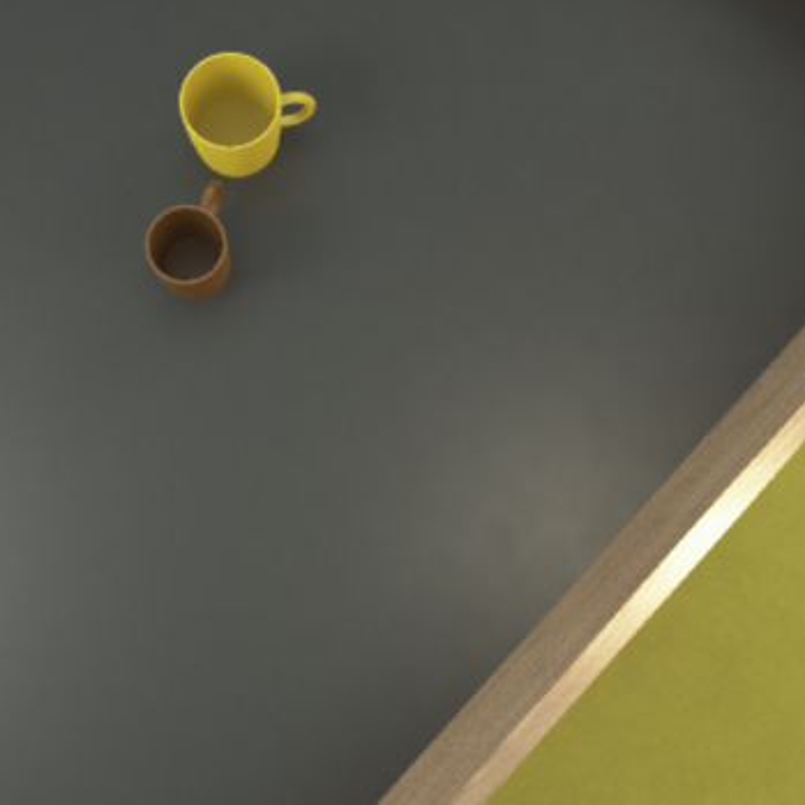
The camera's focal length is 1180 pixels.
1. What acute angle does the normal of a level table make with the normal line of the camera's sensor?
8 deg.
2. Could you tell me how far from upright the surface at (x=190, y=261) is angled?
90 deg.
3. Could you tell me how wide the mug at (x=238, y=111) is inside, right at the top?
93 millimetres.
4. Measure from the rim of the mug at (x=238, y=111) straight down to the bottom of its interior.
97 millimetres.
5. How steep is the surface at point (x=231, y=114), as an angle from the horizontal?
0 deg.
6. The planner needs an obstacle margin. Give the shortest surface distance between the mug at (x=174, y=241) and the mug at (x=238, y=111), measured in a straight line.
19 millimetres.
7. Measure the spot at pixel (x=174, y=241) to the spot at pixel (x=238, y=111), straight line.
157 millimetres.
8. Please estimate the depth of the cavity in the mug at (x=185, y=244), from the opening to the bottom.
92 millimetres.
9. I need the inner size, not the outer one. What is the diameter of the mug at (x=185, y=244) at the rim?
72 millimetres.
